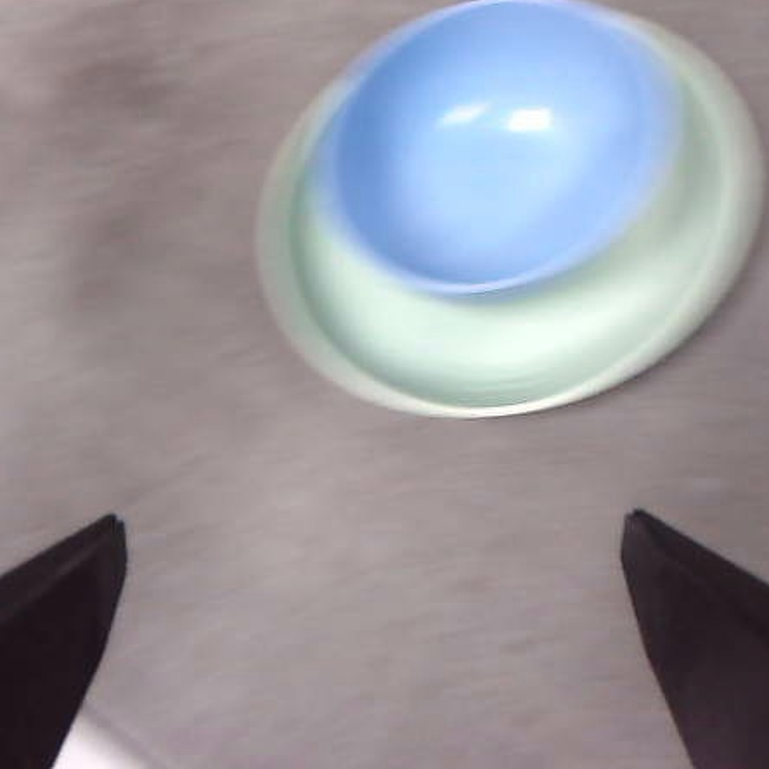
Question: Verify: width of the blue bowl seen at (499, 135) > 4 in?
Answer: Yes.

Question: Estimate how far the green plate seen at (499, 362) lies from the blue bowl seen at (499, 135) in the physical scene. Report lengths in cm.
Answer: Around 11.6 cm, point to point.

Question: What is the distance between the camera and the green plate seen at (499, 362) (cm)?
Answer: Roughly 32.9 cm from the viewpoint.

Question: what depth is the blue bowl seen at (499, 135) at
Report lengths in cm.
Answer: Depth: 37.2 cm.

